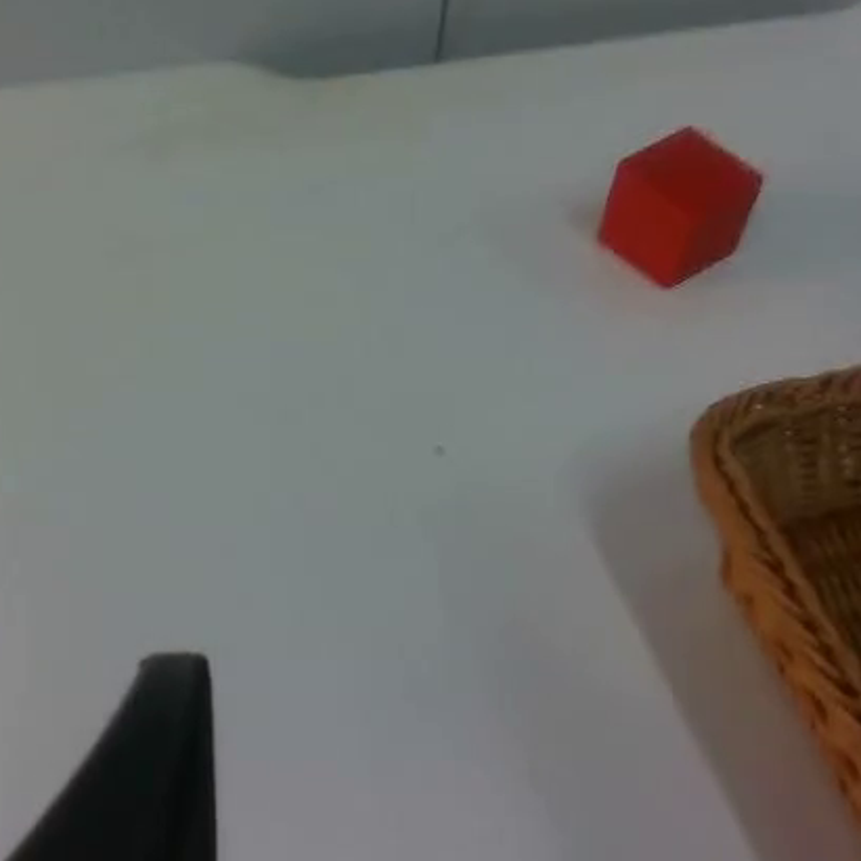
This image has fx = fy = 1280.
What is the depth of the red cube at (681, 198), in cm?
59.6
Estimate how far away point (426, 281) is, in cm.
62.6
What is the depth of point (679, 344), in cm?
59.8
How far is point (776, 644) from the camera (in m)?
0.445
